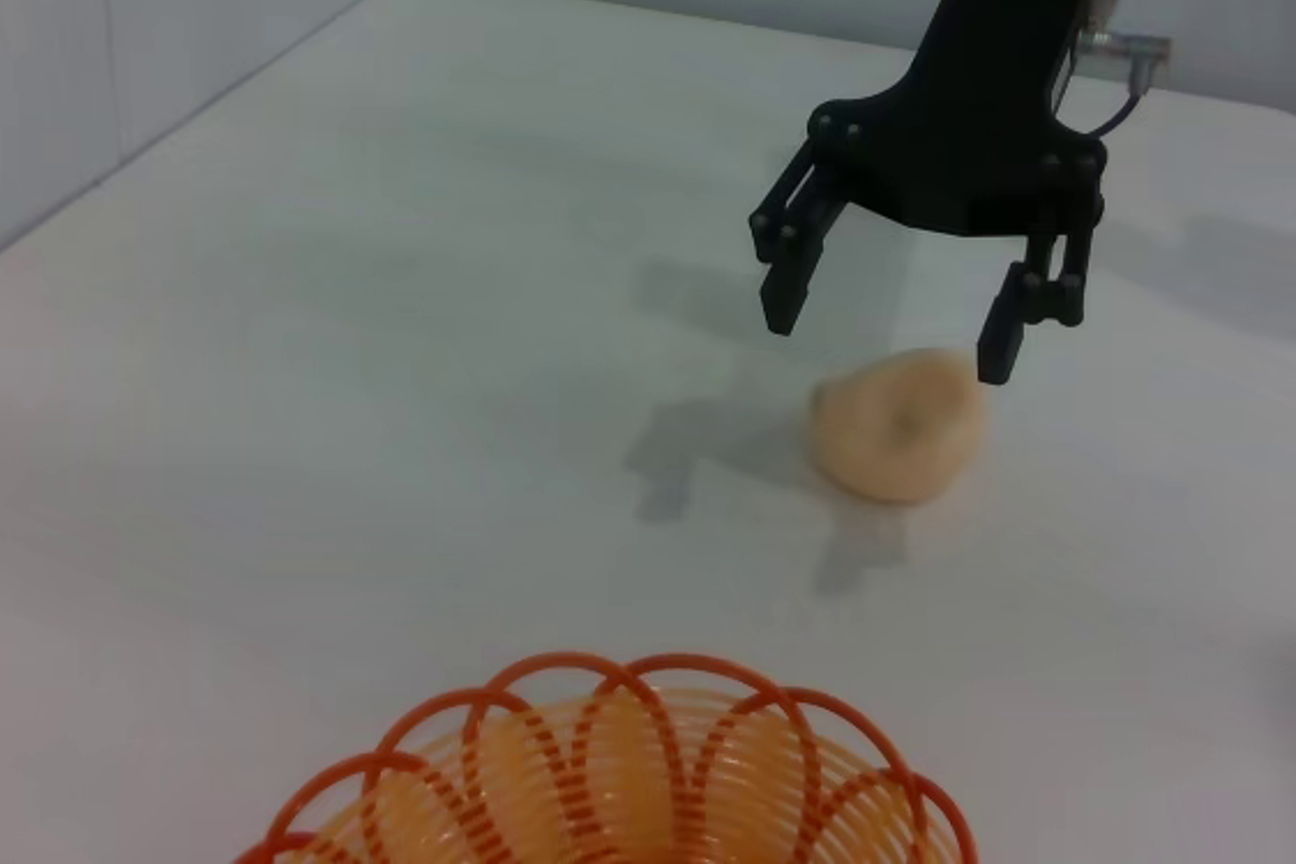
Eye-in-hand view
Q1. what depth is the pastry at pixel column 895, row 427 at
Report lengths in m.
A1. 0.508 m

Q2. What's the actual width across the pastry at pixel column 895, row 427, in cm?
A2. 6.4 cm

